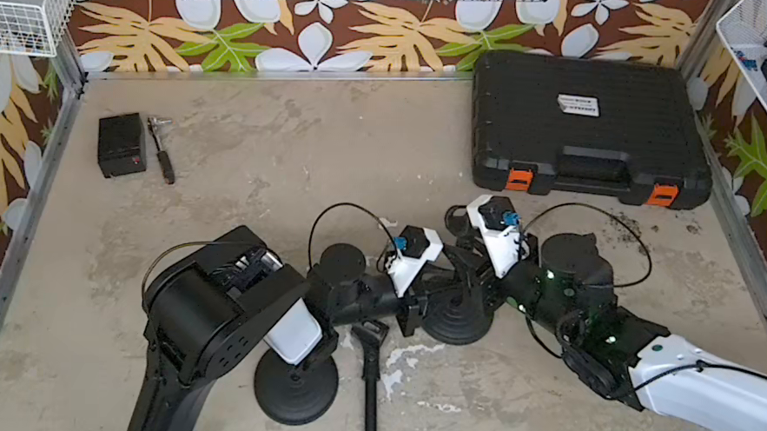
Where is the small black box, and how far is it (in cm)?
(121, 146), 107.7 cm
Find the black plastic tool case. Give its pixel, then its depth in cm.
(579, 120), 107.4 cm
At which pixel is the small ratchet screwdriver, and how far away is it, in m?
(155, 124), 1.134 m
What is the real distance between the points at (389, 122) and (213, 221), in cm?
36.2
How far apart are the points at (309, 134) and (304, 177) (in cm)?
9.5
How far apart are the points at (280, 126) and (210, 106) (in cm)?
14.2
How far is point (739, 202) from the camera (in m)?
1.106
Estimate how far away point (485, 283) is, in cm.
73.7
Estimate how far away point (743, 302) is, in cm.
95.0
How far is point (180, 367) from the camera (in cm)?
56.4
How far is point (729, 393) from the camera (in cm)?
53.1
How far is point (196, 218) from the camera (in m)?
1.033
